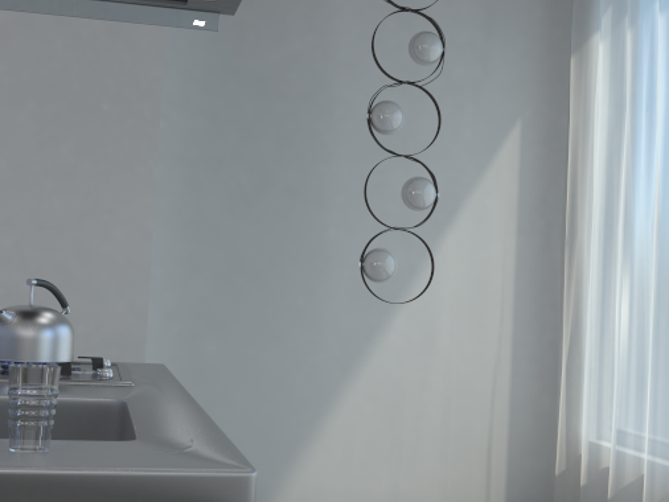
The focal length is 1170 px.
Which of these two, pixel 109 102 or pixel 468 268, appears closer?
pixel 109 102

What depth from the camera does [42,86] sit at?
487 centimetres

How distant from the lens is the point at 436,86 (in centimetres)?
610

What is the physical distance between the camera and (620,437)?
522 cm

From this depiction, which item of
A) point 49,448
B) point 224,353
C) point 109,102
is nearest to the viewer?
point 49,448

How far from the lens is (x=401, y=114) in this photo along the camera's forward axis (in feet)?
17.4

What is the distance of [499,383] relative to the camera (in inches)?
241

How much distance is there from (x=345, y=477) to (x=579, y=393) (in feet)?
4.09

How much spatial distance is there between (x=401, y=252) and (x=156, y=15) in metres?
2.64

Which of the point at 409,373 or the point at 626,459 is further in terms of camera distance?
the point at 409,373

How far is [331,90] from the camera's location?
5.99 m

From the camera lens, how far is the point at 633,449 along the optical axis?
516 cm

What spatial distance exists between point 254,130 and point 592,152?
170 cm

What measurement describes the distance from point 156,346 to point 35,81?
1.53 meters

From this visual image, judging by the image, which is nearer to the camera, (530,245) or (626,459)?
(626,459)

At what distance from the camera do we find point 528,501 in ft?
20.1

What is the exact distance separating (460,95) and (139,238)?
2053 millimetres

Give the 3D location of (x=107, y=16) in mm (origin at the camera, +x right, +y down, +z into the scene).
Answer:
(-703, -729, 3645)

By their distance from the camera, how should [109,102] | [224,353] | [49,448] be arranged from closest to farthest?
1. [49,448]
2. [109,102]
3. [224,353]

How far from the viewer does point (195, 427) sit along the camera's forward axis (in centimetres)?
205

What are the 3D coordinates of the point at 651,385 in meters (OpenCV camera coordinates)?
(1.34, 0.57, 4.93)

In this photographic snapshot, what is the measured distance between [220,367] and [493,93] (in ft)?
6.63

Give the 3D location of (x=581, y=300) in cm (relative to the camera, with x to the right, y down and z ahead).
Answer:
(123, 25, 582)
